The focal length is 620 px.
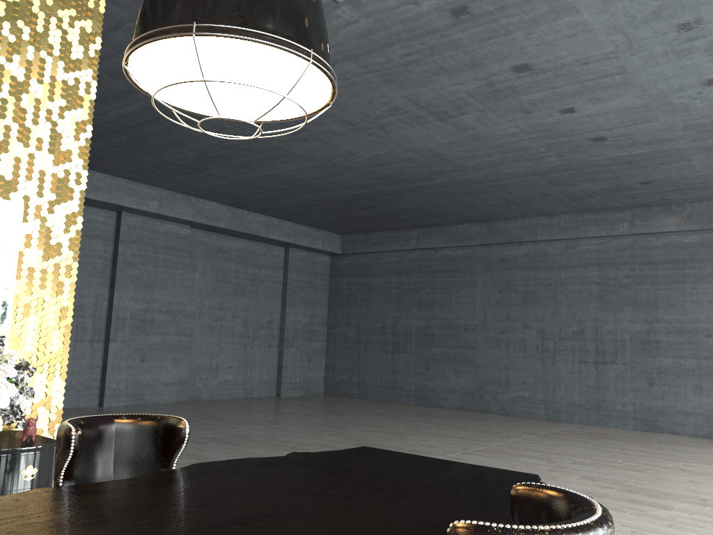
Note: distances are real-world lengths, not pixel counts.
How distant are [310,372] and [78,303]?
6.57 meters

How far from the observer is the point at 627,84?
6.70m

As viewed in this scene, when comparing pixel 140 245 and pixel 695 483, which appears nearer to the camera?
pixel 695 483

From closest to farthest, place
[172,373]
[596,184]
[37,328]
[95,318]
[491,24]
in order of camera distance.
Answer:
[37,328] < [491,24] < [596,184] < [95,318] < [172,373]

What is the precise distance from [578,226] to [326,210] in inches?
213

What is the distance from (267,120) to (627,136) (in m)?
7.41

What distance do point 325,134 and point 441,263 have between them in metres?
7.01

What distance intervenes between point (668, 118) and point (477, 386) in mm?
7998

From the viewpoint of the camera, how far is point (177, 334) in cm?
1317

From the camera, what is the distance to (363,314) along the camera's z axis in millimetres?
16297

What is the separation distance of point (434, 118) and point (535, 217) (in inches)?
251

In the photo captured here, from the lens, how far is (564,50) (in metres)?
6.00

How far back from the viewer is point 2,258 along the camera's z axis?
4.25m

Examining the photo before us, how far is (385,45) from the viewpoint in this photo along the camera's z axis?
239 inches

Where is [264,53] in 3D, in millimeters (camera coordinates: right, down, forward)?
(-316, -710, 2116)

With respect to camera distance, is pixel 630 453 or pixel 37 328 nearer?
pixel 37 328

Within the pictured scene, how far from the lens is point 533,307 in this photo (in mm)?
13479

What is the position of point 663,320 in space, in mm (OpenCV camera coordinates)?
(5887, 1142, 11850)

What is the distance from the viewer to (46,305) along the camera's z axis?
450 centimetres

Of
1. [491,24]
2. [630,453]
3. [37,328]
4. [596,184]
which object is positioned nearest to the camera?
[37,328]

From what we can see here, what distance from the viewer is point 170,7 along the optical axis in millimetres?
1589

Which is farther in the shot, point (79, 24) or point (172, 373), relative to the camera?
point (172, 373)

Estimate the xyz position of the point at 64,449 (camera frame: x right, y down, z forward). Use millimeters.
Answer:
(-1032, 666, 2182)
